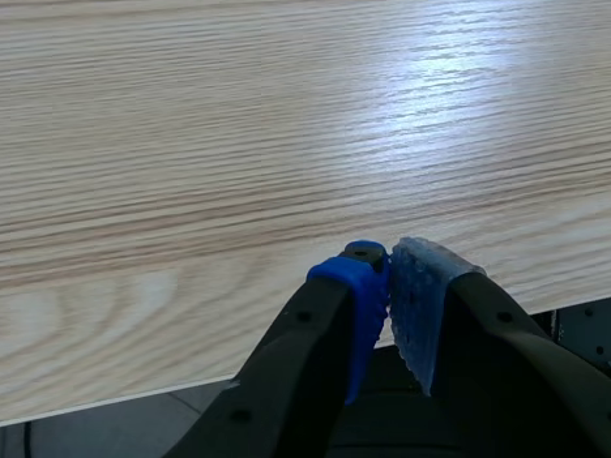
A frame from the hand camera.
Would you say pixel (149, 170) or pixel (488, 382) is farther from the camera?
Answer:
Pixel (149, 170).
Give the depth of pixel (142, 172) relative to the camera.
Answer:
164mm.
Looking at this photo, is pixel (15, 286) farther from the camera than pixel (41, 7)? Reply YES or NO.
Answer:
NO.
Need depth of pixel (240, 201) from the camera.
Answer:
164mm.
